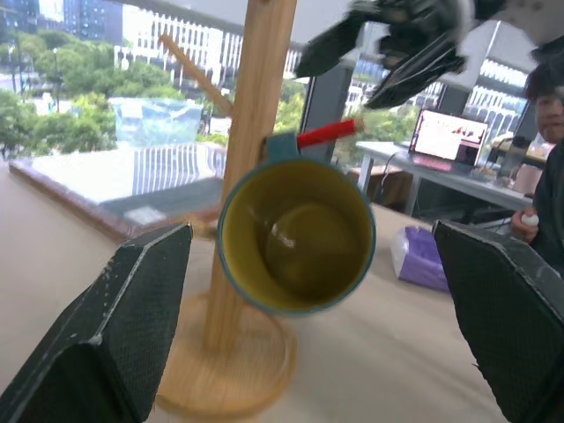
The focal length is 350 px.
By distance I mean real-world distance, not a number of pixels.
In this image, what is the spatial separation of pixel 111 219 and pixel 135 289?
1.191 feet

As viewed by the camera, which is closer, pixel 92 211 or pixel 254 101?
pixel 254 101

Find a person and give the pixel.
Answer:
(546, 167)

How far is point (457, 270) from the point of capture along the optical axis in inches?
3.31

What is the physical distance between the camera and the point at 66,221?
0.38 metres

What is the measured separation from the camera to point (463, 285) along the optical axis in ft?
0.26

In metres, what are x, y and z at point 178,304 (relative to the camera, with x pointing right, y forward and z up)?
(-0.028, 0.093, -0.025)

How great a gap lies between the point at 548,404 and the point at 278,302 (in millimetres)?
115

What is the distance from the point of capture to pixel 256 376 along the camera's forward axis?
0.24 meters

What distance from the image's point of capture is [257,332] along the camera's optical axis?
272 mm

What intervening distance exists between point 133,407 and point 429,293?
0.39 meters

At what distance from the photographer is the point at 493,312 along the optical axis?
0.07 meters

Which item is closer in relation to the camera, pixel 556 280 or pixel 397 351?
pixel 556 280

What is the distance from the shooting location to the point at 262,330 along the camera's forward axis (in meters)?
0.28

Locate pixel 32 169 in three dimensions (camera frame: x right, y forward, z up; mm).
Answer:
(-344, 473, 60)

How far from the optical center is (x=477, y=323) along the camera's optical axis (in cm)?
7.5

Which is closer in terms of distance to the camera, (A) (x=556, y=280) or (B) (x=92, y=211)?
(A) (x=556, y=280)
